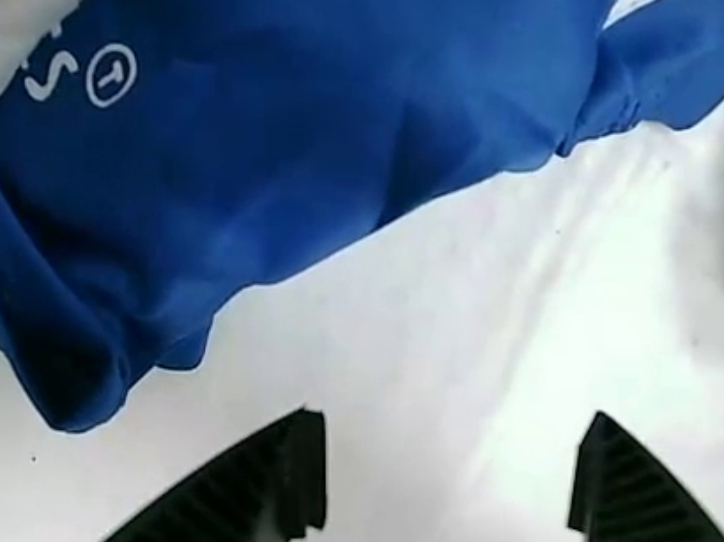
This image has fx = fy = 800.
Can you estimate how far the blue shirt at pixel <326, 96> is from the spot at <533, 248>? 8.4cm
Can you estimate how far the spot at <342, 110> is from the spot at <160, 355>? 8.4cm
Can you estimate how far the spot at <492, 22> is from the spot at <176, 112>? 6.2cm
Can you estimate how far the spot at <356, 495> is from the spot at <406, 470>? 1.7cm
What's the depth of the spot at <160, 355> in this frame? 19.8cm
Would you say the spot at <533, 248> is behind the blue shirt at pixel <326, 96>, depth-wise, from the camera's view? yes
